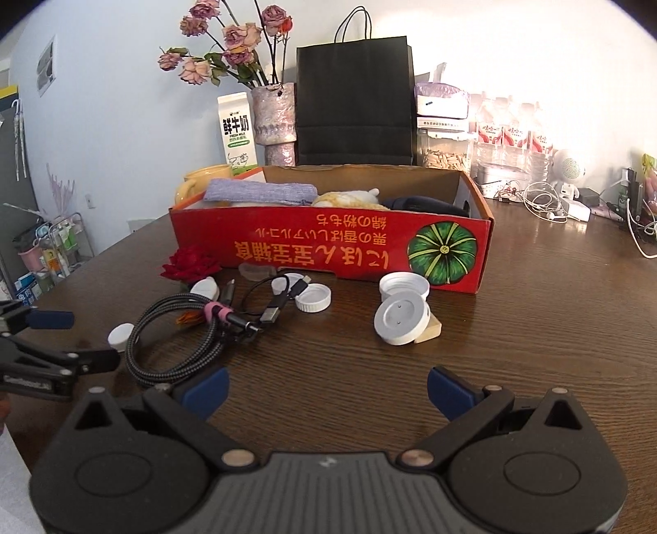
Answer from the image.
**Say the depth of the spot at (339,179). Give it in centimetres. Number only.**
44.8

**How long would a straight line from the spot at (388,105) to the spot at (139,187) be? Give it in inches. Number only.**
41.1

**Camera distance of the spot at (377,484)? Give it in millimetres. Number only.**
48

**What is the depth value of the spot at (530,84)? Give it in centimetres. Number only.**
44.2

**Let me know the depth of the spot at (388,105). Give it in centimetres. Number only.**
50.9

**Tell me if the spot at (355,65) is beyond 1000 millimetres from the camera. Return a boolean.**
False

